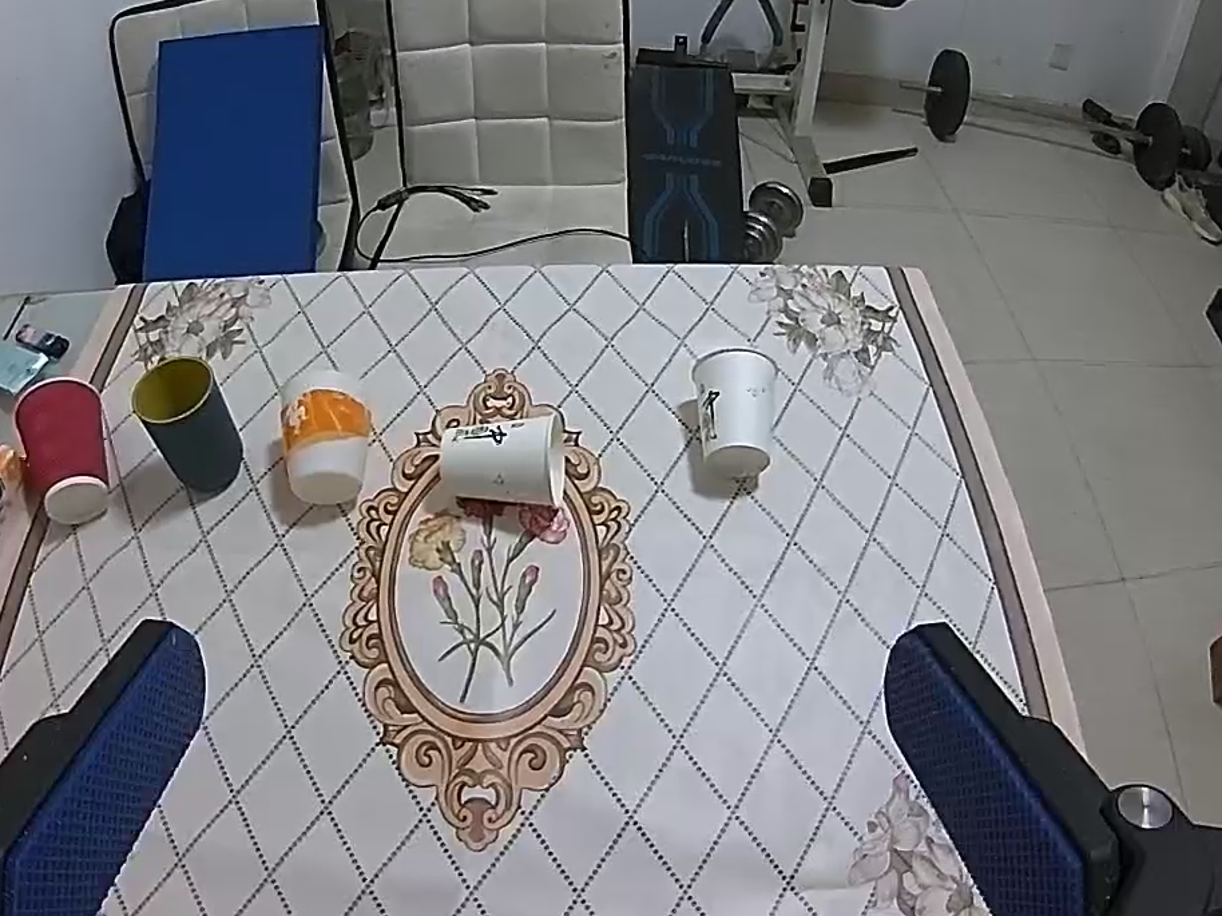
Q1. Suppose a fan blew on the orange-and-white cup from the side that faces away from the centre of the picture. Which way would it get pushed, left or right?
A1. right

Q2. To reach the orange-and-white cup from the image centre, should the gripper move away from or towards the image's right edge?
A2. away from

